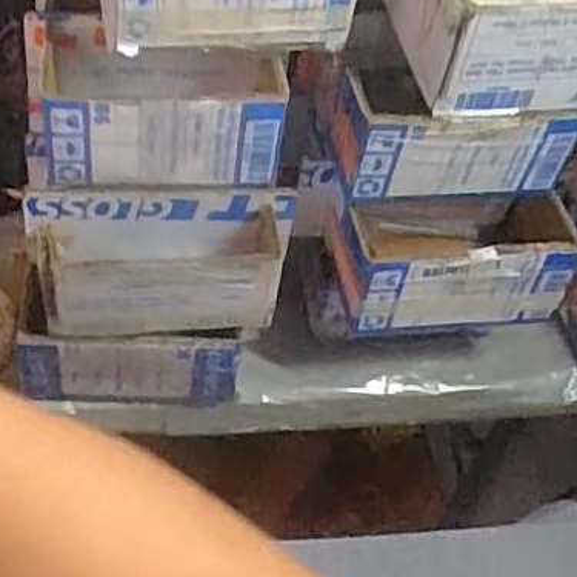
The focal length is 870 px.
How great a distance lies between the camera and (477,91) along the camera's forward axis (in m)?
0.538

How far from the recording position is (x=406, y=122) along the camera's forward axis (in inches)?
21.16

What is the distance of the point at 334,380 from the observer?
2.280ft

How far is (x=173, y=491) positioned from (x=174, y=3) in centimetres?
30.0

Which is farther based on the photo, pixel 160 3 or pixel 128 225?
pixel 128 225

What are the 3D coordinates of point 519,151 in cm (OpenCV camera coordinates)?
(15.1, -9.1, 58.2)

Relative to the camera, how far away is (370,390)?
0.705m

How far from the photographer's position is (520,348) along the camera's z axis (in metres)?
0.746

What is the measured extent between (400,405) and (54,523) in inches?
17.91

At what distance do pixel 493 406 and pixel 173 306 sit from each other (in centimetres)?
29.4

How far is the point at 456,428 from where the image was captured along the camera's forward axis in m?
1.012

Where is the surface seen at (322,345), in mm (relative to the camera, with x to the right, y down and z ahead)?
(27, 45, 715)

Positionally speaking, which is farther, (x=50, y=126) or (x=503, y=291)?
(x=503, y=291)

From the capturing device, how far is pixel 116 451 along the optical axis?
0.321 m

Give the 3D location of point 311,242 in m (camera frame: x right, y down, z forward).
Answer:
(0.017, -0.036, 0.672)

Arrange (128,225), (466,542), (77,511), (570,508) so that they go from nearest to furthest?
1. (77,511)
2. (466,542)
3. (570,508)
4. (128,225)

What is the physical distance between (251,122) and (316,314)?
0.201 m

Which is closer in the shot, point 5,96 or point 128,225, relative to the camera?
point 128,225

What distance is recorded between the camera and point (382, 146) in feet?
1.803

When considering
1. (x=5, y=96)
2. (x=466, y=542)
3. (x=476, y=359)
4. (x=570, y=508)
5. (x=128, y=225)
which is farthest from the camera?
(x=476, y=359)

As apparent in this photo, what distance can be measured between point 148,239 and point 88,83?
0.122 metres

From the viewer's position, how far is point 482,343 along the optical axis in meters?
0.736

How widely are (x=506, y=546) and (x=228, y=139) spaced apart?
0.283 m
